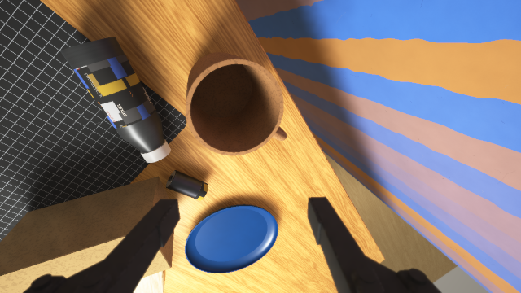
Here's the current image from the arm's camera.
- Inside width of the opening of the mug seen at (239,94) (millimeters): 75 millimeters
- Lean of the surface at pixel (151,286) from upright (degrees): 90°
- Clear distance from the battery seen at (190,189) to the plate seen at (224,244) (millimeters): 38 millimeters
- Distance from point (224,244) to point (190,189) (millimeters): 159 millimeters
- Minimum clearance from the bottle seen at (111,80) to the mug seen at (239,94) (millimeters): 36 millimeters
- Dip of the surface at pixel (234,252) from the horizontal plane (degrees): 0°
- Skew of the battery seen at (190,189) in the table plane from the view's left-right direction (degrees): 40°
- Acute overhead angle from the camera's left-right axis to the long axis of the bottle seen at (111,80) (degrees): 75°
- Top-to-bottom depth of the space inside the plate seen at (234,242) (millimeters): 12 millimeters
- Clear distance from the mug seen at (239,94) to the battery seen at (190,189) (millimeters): 84 millimeters
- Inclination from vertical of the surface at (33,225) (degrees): 0°
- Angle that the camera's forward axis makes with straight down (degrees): 32°
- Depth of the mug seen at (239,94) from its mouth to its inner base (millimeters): 94 millimeters
